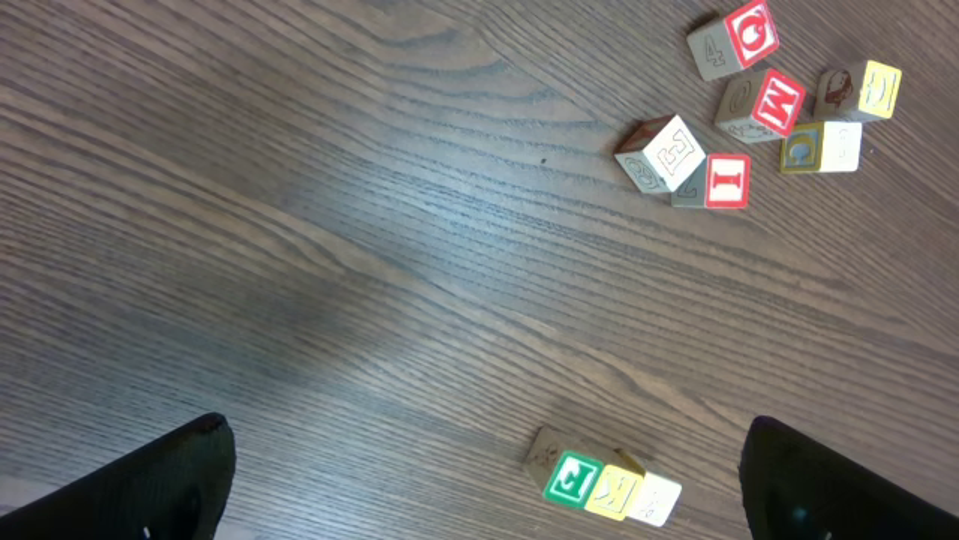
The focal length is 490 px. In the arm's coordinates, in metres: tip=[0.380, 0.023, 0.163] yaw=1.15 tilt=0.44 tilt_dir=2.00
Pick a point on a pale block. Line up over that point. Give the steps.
Pale block: pixel (857, 92)
Where the gripper would land: (382, 294)
Gap right in the image ≈ 0.284 m
Gap up in the image ≈ 0.119 m
Image right, in the arm's axes = (cos(yaw), sin(yaw)) = (cos(1.15), sin(1.15)) = (0.408, 0.913)
Image up, in the arm's axes = (-sin(yaw), cos(yaw)) = (-0.913, 0.408)
Move = gap right * image right + gap up * image up = 0.284 * (0.408, 0.913) + 0.119 * (-0.913, 0.408) = (0.007, 0.308) m
New position = tip + move = (0.380, 0.023) + (0.007, 0.308) = (0.387, 0.331) m
Distance to move = sqrt(0.007^2 + 0.308^2) = 0.308 m
Lined up before moving (within 0.02 m)? 0.308 >= 0.02, so no
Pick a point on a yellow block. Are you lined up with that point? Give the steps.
Yellow block: pixel (615, 494)
Where the gripper would land: (382, 294)
Gap right in the image ≈ 0.127 m
Gap up in the image ≈ -0.118 m
Image right, in the arm's axes = (cos(yaw), sin(yaw)) = (cos(1.15), sin(1.15)) = (0.408, 0.913)
Image up, in the arm's axes = (-sin(yaw), cos(yaw)) = (-0.913, 0.408)
Move = gap right * image right + gap up * image up = 0.127 * (0.408, 0.913) + (-0.118) * (-0.913, 0.408) = (0.160, 0.068) m
New position = tip + move = (0.380, 0.023) + (0.160, 0.068) = (0.540, 0.091) m
Distance to move = sqrt(0.160^2 + 0.068^2) = 0.174 m
Lined up (within 0.02 m)? 0.174 >= 0.02, so no
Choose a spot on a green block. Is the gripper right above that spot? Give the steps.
Green block: pixel (577, 470)
Where the gripper would land: (382, 294)
Gap right in the image ≈ 0.103 m
Gap up in the image ≈ -0.100 m
Image right, in the arm's axes = (cos(yaw), sin(yaw)) = (cos(1.15), sin(1.15)) = (0.408, 0.913)
Image up, in the arm's axes = (-sin(yaw), cos(yaw)) = (-0.913, 0.408)
Move = gap right * image right + gap up * image up = 0.103 * (0.408, 0.913) + (-0.100) * (-0.913, 0.408) = (0.133, 0.053) m
New position = tip + move = (0.380, 0.023) + (0.133, 0.053) = (0.513, 0.076) m
Distance to move = sqrt(0.133^2 + 0.053^2) = 0.143 m
Lined up (within 0.02 m)? 0.143 >= 0.02, so no
